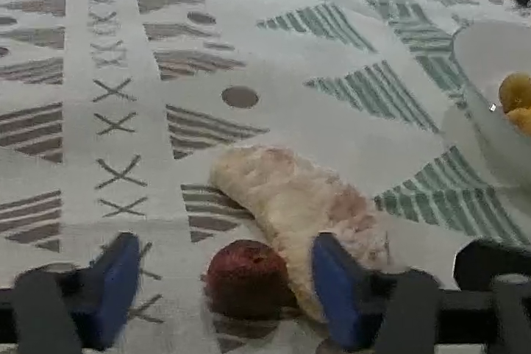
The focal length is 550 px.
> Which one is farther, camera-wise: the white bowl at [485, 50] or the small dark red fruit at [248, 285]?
The white bowl.
